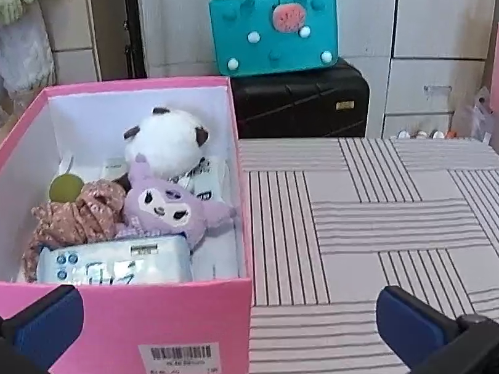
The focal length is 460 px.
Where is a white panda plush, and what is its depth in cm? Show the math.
Position in the image: (164, 139)
Endpoints: (133, 126), (204, 158)
Apparent size = sqrt((204 - 133)^2 + (158 - 126)^2) = 78 px
Actual size ≈ 7.7 cm
Distance = focal length * actual size / apparent size = 460 * 7.7 / 78 = 45.4 cm
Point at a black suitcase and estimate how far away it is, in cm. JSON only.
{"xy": [300, 105], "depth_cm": 108.2}
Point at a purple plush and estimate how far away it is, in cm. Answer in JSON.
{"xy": [170, 207], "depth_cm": 39.9}
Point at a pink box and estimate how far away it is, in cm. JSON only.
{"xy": [112, 333], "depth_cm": 26.0}
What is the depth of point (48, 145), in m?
0.481
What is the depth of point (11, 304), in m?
0.244
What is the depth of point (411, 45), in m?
1.245
